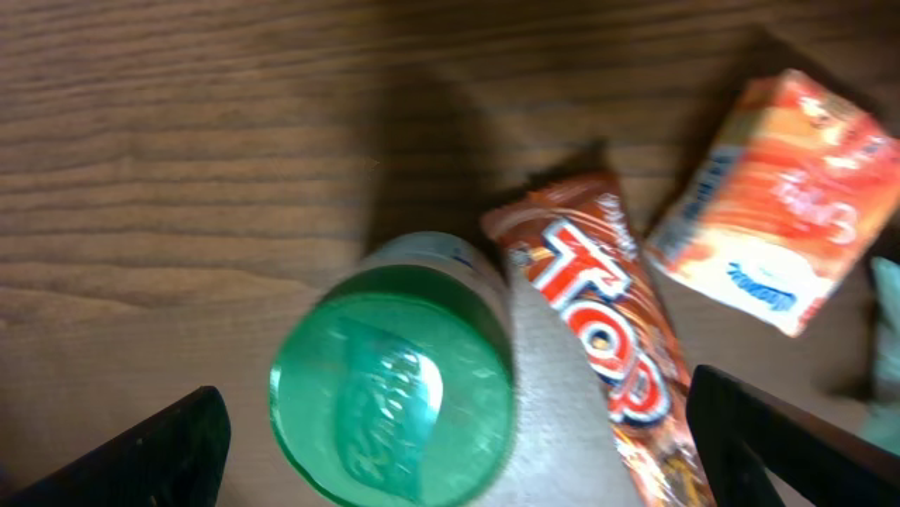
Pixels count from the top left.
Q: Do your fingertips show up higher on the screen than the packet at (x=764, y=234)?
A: no
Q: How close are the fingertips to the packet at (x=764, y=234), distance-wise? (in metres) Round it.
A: 0.12 metres
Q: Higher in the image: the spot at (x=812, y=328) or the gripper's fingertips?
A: the spot at (x=812, y=328)
